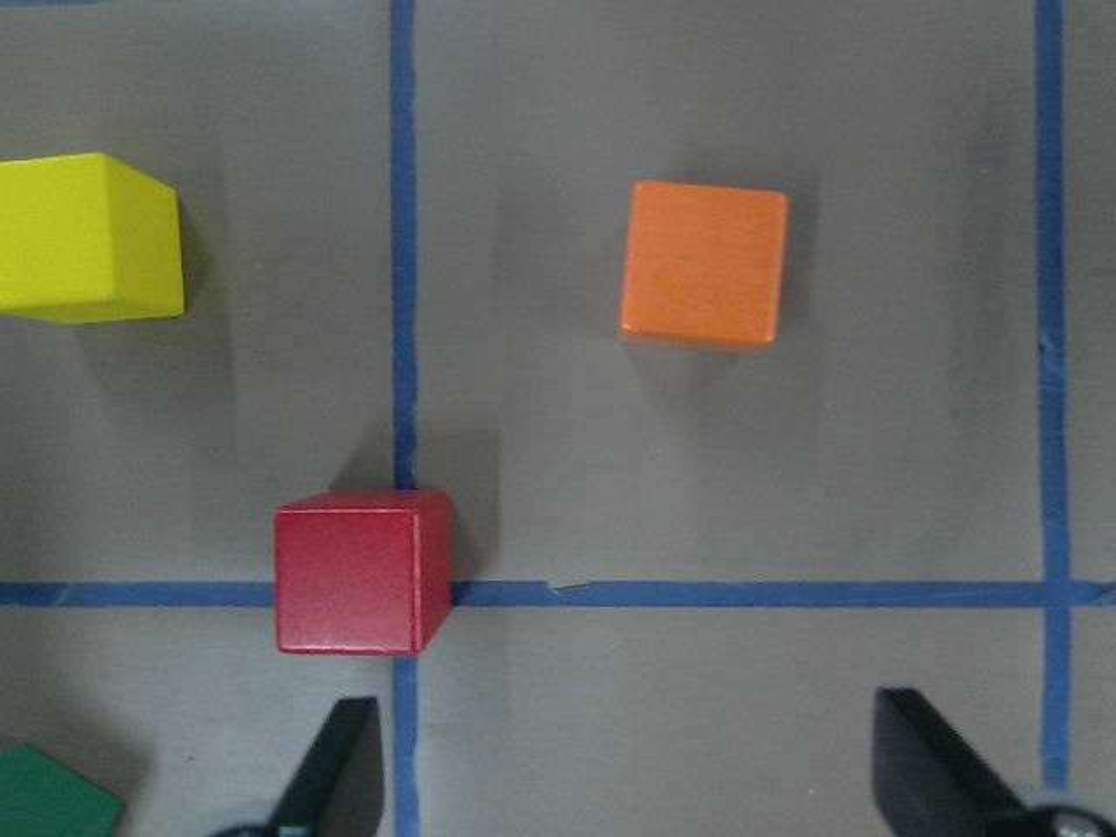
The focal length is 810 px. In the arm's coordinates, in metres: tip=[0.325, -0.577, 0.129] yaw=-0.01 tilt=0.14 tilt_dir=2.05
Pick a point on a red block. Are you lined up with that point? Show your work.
Red block: pixel (361, 574)
Going straight down, the gripper lands at: (621, 591)
Error right in the image ≈ -0.078 m
Error up in the image ≈ 0.015 m
Image right, in the arm's axes = (cos(yaw), sin(yaw)) = (cos(-0.01), sin(-0.01)) = (1.000, -0.010)
Image up, in the arm's axes = (-sin(yaw), cos(yaw)) = (0.010, 1.000)
Move = error right × image right + error up × image up = -0.078 × (1.000, -0.010) + 0.015 × (0.010, 1.000) = (-0.078, 0.016) m
Target = tip + move = (0.325, -0.577) + (-0.078, 0.016) = (0.247, -0.561) m
Distance to move = √((-0.078)² + 0.016²) = 0.080 m
Lined up (within 0.02 m)? 0.080 ≥ 0.02, so no
